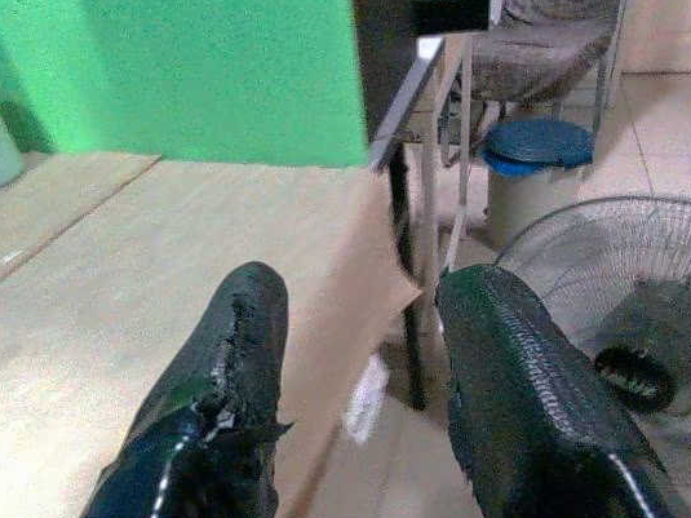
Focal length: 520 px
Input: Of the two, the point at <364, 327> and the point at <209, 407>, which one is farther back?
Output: the point at <364, 327>
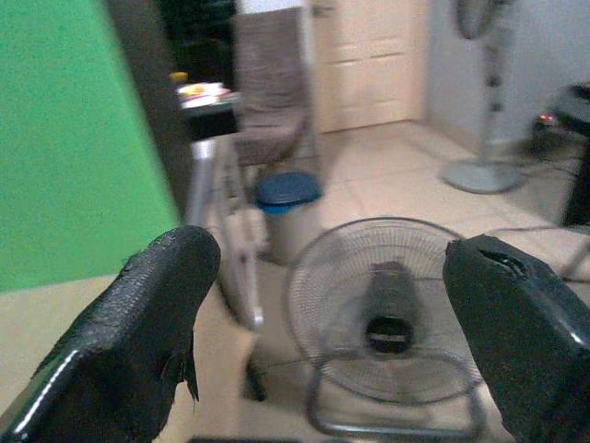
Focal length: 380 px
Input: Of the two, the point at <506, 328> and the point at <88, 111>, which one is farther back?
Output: the point at <88, 111>
